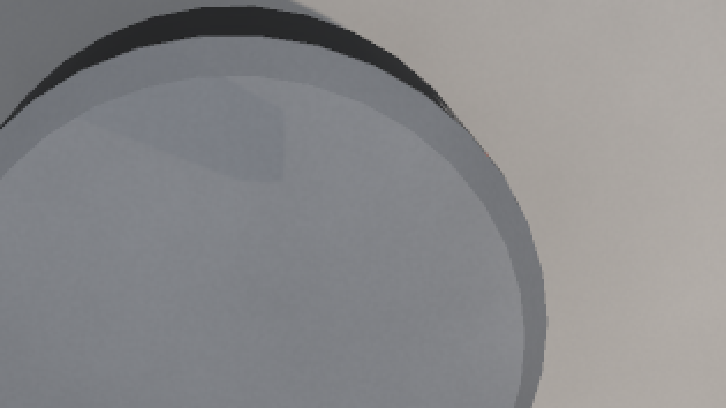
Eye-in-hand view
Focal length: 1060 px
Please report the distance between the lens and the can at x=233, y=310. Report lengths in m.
0.136
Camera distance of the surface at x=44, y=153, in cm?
12.7
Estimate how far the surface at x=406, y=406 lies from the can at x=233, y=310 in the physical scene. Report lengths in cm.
2.7
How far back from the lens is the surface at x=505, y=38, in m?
0.165
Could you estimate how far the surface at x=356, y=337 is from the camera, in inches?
5.5
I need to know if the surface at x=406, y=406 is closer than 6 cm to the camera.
no
